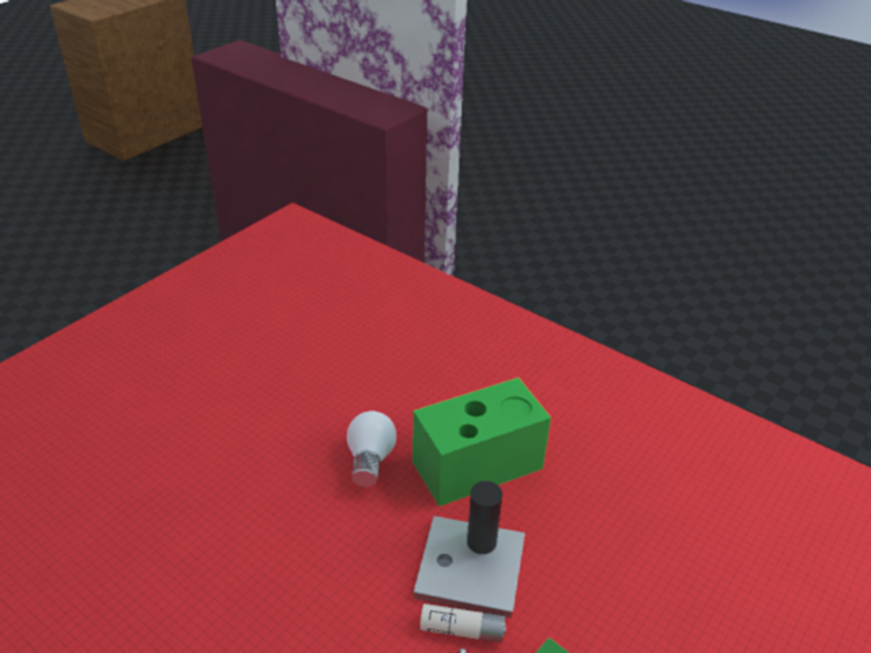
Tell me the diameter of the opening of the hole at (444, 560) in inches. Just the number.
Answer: 0.6
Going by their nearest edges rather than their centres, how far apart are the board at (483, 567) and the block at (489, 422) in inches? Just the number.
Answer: 0.8
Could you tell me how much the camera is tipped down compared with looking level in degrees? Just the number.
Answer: 39
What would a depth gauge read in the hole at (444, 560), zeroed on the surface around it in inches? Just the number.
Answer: 0.3
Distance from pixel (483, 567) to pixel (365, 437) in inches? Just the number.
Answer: 6.8
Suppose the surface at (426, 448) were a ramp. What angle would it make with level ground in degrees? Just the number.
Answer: 90
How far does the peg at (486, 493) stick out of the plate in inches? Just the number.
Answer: 2.7
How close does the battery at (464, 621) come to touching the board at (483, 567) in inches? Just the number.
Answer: 0.3
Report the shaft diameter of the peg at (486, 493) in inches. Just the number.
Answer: 1.1
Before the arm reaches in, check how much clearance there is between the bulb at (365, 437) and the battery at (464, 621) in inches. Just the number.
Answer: 5.4
